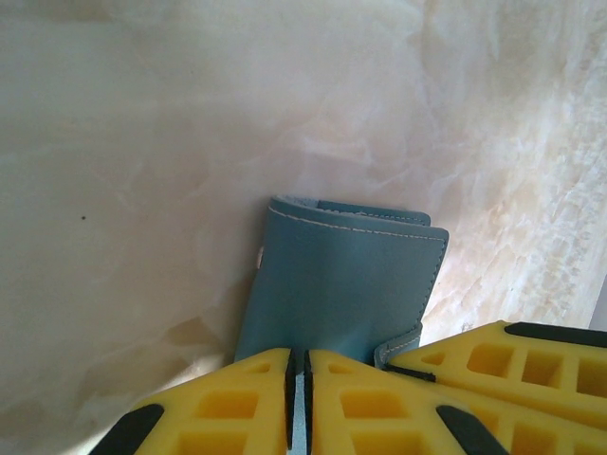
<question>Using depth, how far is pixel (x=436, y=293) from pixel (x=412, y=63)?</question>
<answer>~0.106 metres</answer>
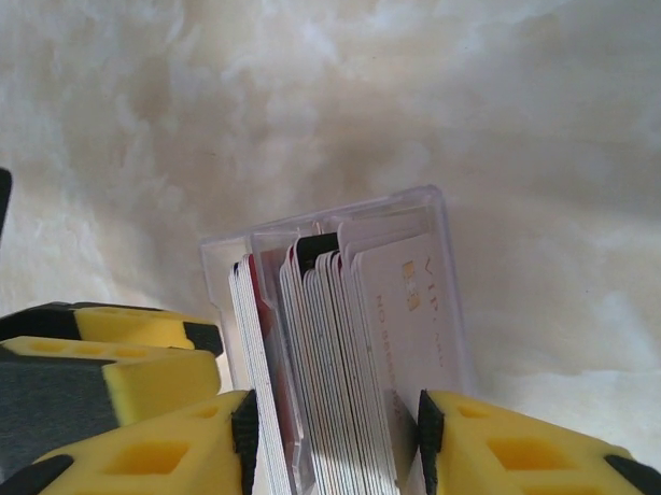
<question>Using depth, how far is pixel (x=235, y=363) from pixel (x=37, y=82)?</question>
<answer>~0.243 metres</answer>
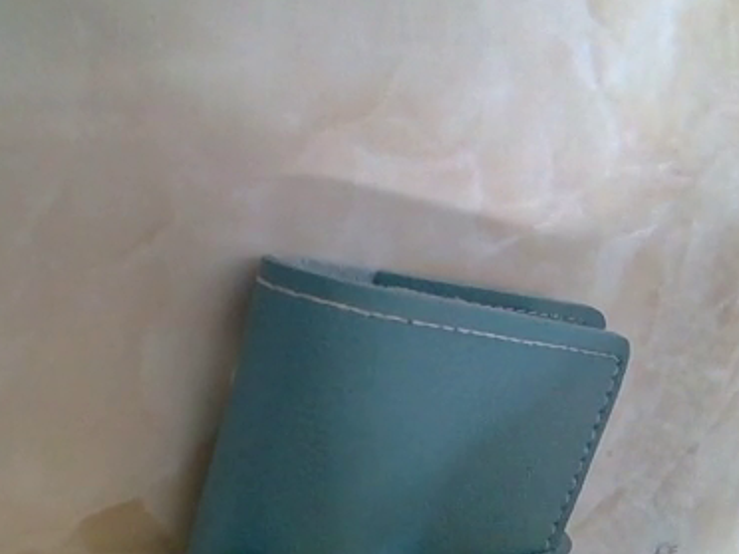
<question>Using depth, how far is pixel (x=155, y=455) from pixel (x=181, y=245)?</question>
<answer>~0.027 metres</answer>
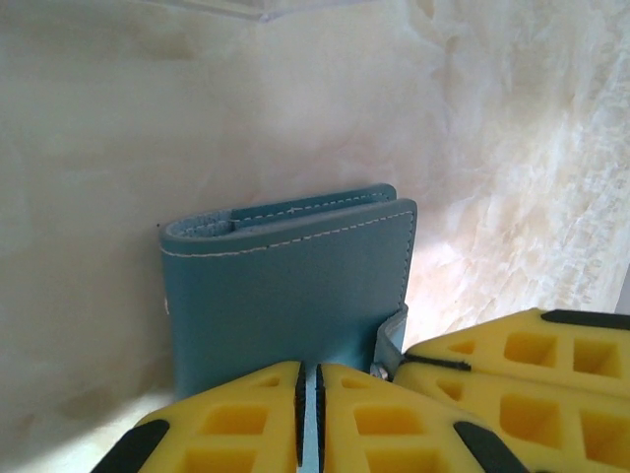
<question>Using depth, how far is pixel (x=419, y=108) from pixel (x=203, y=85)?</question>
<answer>~0.080 metres</answer>
